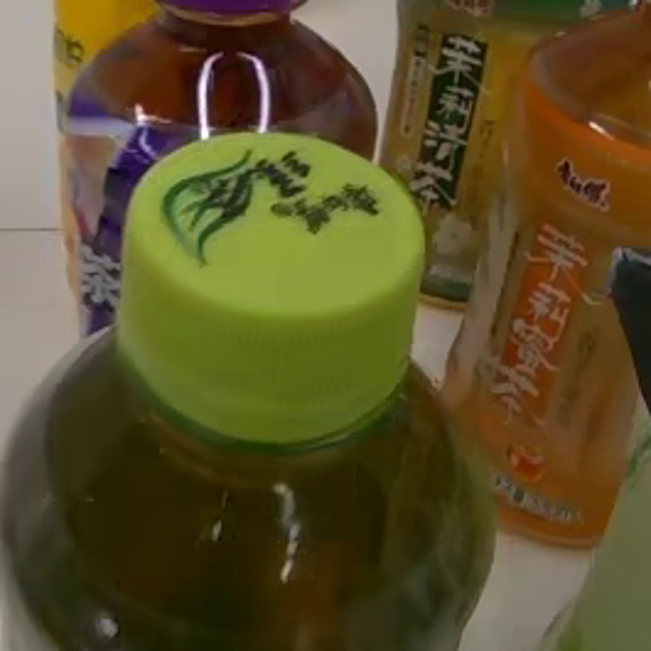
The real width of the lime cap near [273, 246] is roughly 1.1 inches.
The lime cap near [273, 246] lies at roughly 3.5 inches from the camera.
